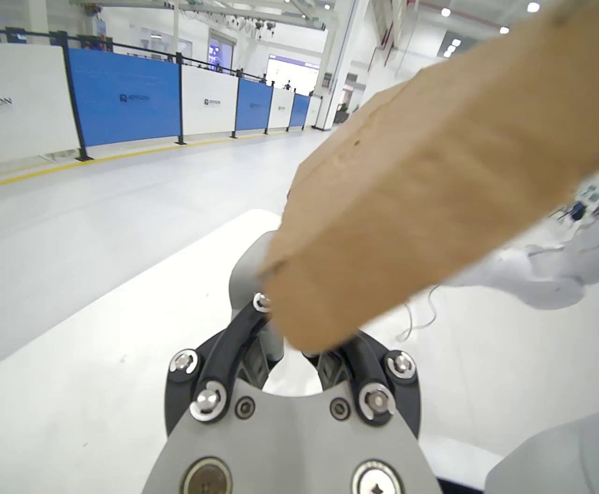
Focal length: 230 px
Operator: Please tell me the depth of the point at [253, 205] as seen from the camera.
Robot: about 230.7 cm
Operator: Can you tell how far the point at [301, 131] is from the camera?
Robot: about 602.6 cm
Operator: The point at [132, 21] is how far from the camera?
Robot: about 344.4 cm
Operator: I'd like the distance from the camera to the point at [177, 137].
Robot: about 329.6 cm
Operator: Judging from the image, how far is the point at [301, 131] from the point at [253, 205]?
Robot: about 470.4 cm
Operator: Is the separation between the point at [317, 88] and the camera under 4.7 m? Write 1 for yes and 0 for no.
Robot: 0
